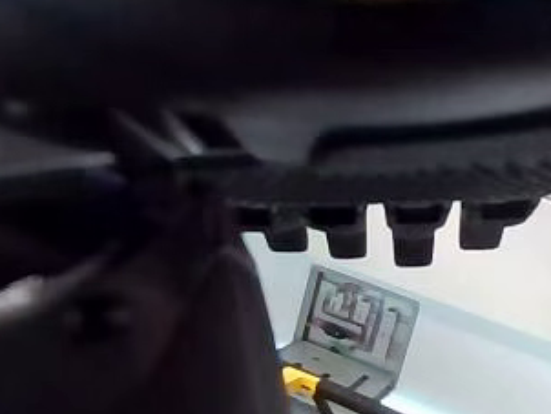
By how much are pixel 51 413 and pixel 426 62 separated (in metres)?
0.047

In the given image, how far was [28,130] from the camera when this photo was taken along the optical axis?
0.059 m

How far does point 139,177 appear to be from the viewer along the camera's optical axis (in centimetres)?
6.0

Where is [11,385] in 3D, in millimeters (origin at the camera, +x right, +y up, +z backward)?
(-23, -15, -48)

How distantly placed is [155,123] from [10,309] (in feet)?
0.074

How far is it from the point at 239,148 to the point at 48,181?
19mm

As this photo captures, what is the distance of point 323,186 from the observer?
0.232 ft

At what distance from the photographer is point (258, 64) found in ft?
0.181

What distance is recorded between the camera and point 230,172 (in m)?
0.065

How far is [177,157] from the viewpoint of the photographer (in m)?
0.062

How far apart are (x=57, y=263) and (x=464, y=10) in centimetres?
4.5

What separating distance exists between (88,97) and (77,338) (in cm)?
2.3

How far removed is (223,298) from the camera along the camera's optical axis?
0.060 meters

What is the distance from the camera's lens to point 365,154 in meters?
0.064

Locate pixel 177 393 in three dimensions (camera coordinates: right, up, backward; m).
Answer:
(-0.010, -0.018, -0.053)

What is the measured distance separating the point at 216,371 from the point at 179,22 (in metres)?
0.034

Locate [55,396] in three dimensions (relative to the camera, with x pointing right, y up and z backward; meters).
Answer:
(-0.019, -0.017, -0.049)

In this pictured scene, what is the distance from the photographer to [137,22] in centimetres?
5.4
